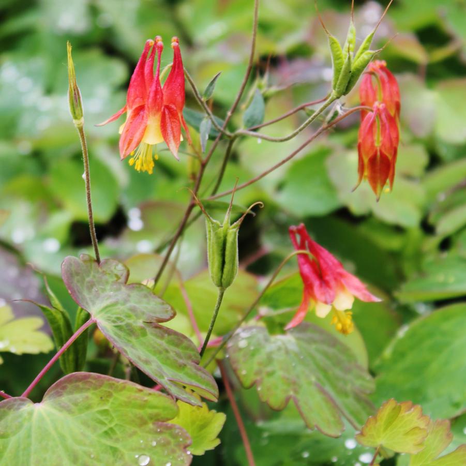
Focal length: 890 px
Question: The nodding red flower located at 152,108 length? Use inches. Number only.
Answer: 1.4

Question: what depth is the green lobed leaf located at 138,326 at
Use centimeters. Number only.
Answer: 22.9

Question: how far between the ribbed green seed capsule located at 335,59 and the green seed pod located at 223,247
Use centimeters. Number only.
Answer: 5.5

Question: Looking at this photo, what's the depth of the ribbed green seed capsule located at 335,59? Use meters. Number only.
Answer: 0.224

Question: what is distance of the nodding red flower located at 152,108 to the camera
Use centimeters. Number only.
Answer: 23.1

